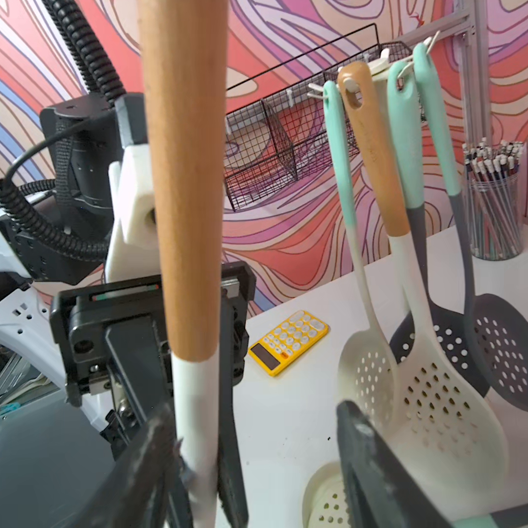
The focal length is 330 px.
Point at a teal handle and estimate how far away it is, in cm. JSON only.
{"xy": [401, 100], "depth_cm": 22.2}
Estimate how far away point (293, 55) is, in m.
0.61
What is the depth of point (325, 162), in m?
0.69
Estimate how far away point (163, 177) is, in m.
0.08
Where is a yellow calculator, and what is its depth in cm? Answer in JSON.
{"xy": [286, 342], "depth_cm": 61.0}
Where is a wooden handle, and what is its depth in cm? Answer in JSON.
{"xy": [374, 144], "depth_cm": 23.7}
